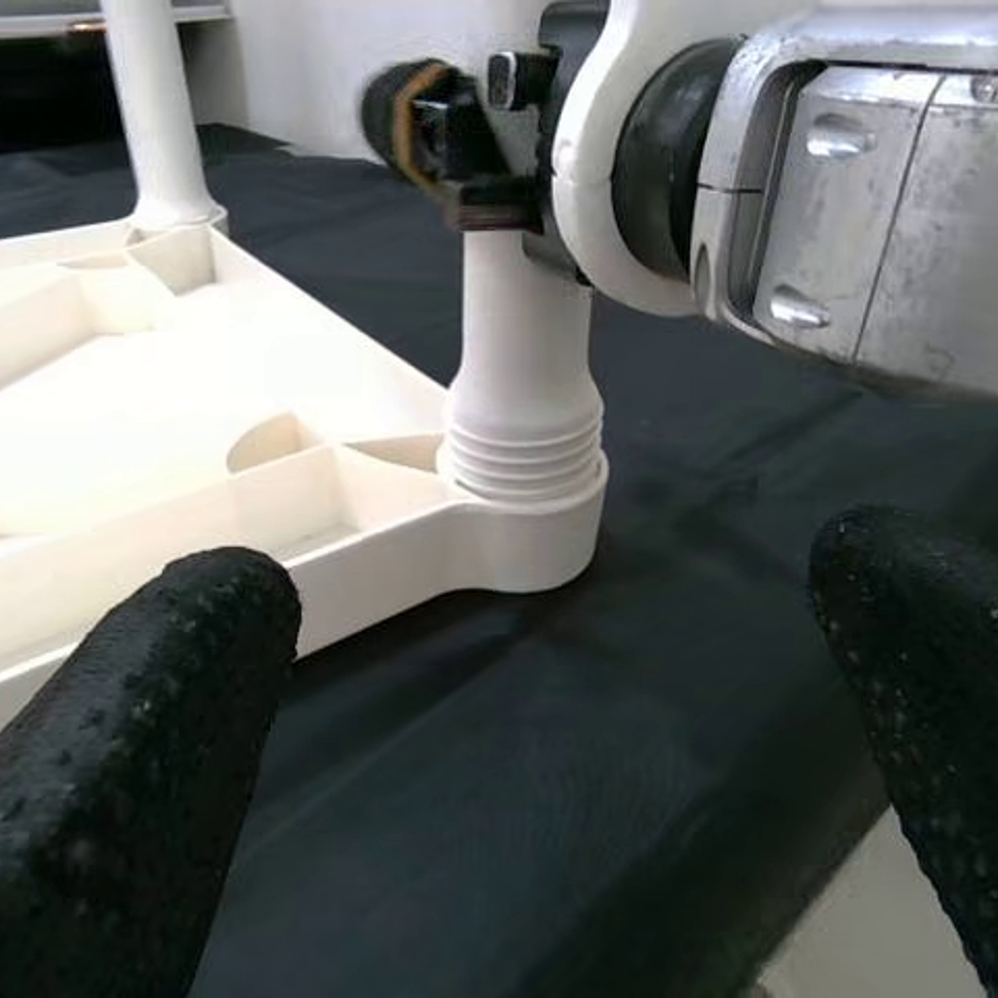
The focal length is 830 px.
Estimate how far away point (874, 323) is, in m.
0.130
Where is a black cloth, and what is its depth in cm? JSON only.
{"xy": [589, 789], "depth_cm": 21.3}
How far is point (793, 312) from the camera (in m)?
0.142
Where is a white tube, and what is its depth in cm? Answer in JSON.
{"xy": [524, 400], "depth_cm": 25.1}
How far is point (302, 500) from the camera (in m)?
0.286
